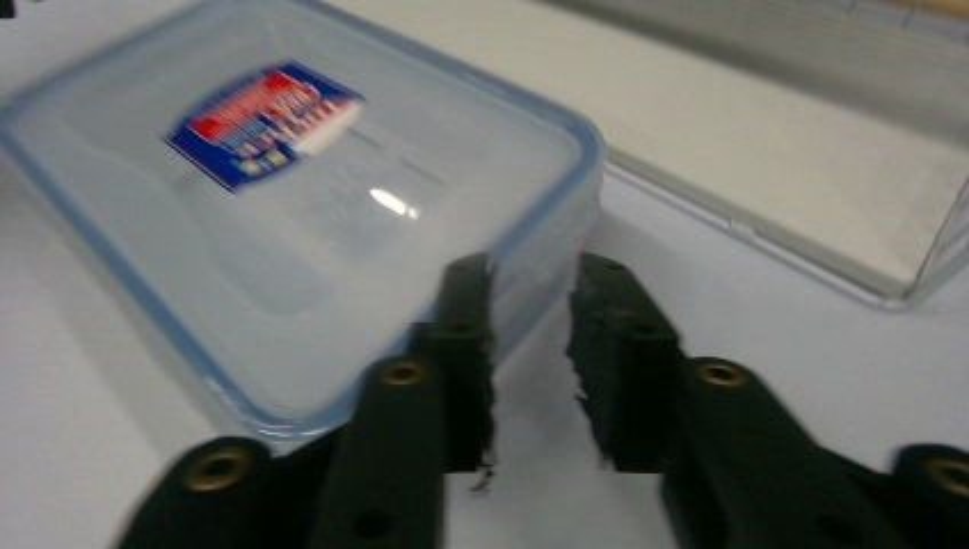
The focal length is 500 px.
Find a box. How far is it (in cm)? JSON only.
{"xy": [277, 158], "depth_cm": 14.4}
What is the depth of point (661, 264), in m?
0.191
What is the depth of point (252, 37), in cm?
18.6
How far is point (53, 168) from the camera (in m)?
0.155
